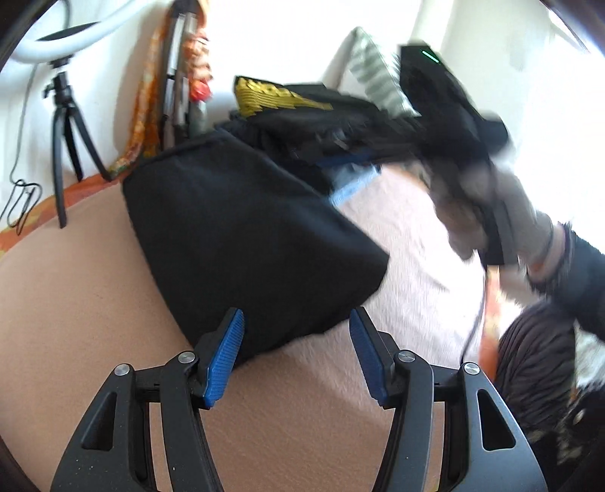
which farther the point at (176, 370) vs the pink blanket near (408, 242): pink blanket near (408, 242)
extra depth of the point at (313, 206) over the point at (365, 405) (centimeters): 5.4
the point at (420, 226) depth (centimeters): 34.9
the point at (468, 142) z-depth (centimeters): 12.5
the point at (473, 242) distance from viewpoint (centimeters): 15.9
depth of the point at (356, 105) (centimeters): 33.1
